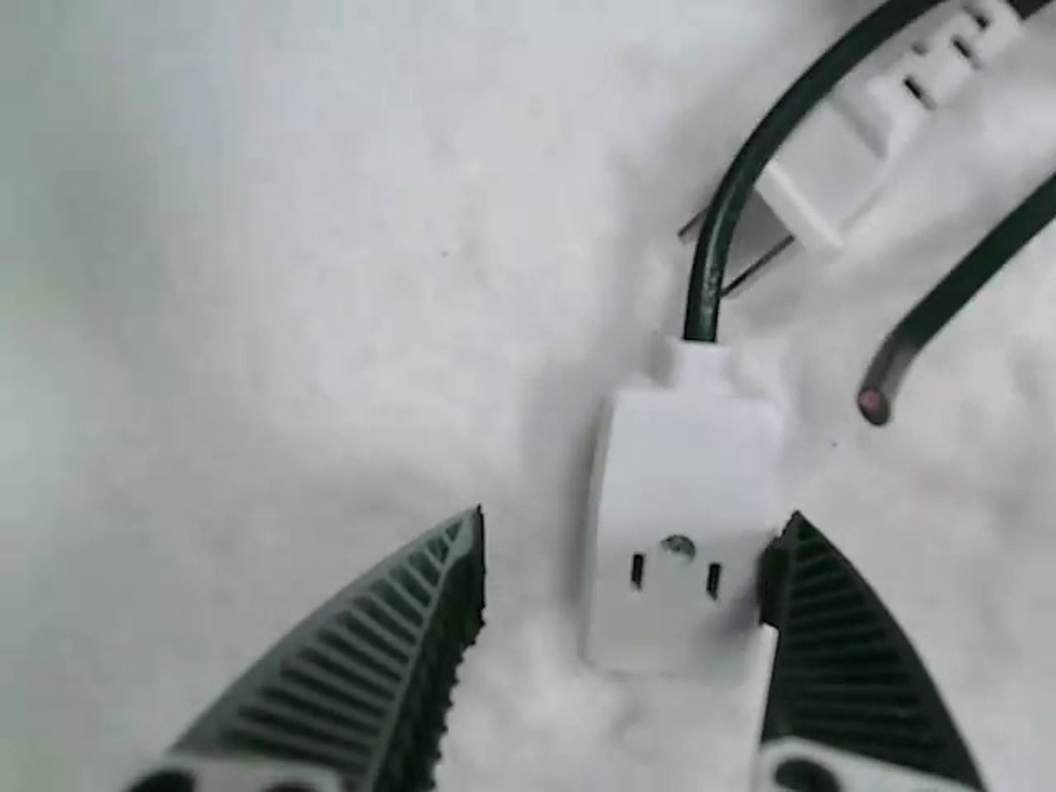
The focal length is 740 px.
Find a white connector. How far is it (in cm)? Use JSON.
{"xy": [687, 461], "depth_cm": 12.3}
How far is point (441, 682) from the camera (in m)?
0.100
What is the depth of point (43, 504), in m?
0.169
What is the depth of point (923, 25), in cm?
11.2
